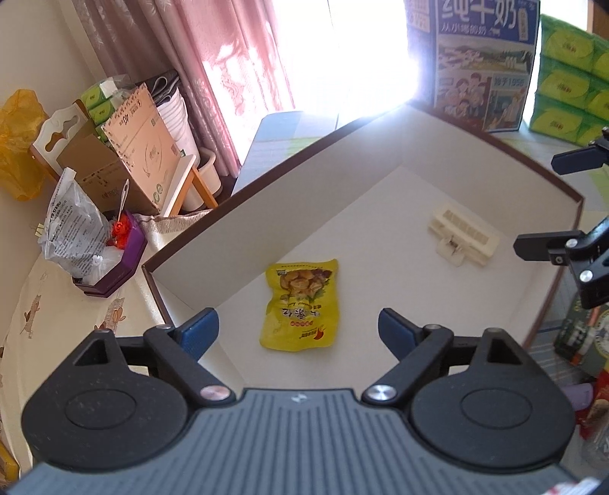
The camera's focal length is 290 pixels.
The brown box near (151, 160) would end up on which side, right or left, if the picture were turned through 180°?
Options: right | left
right
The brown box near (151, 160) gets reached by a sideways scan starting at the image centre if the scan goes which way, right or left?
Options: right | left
left
